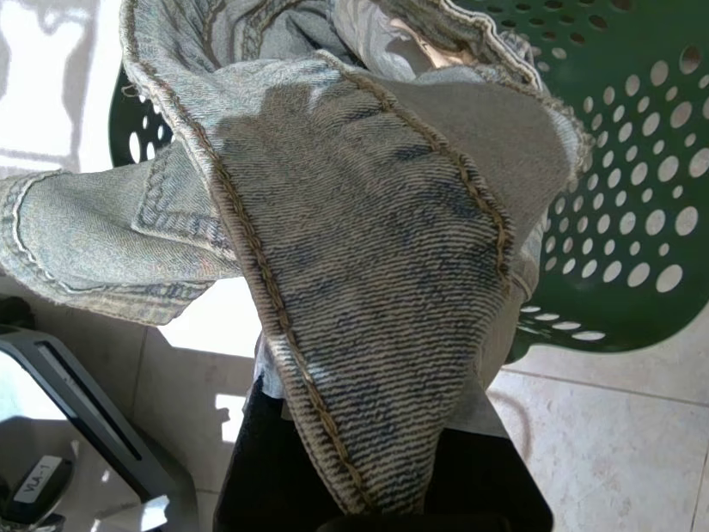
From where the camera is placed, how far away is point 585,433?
0.669m

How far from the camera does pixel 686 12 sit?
0.413 metres

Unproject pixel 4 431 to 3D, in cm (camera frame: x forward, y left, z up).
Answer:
(37.6, 25.4, -12.0)

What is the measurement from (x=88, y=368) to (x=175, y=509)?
24.2cm

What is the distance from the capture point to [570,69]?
53.1 centimetres

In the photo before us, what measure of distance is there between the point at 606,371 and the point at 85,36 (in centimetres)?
71.1

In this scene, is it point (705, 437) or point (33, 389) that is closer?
point (33, 389)

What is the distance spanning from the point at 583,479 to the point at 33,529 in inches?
23.21

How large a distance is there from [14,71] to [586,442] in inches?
30.91

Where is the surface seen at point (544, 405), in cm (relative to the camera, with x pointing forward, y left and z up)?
(66.3, -21.8, -16.2)

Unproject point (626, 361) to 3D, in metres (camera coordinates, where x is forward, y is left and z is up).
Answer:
(0.675, -0.314, -0.111)

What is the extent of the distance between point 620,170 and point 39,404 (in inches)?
19.22

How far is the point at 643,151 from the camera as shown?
1.502 feet

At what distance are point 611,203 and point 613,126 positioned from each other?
7.2 centimetres

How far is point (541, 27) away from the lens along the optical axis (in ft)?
1.650

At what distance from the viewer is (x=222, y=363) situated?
62.1cm

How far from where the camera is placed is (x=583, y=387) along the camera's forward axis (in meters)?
0.667

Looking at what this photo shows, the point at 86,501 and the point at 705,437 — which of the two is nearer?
the point at 86,501

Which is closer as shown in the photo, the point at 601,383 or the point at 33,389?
the point at 33,389

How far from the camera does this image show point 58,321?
60.2 centimetres

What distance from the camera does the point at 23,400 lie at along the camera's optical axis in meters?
0.376
